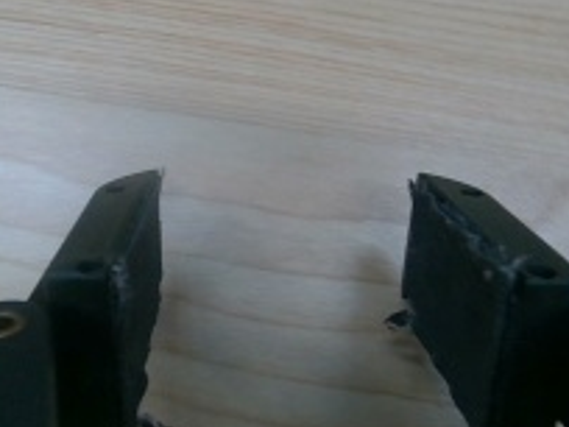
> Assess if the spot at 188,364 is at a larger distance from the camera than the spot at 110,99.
Nope
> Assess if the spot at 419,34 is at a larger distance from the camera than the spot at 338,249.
Yep
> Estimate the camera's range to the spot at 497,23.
5.7 inches
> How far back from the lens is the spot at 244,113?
5.1 inches
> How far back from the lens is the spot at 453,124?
5.2 inches
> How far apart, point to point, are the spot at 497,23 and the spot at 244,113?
2.5 inches
